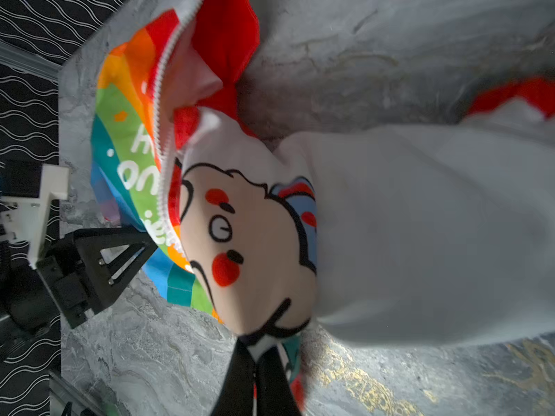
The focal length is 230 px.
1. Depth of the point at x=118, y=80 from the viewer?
17.4 cm
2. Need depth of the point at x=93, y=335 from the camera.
43.9 cm
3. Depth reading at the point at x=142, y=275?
35.9 cm
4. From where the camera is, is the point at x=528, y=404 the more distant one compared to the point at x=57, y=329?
No
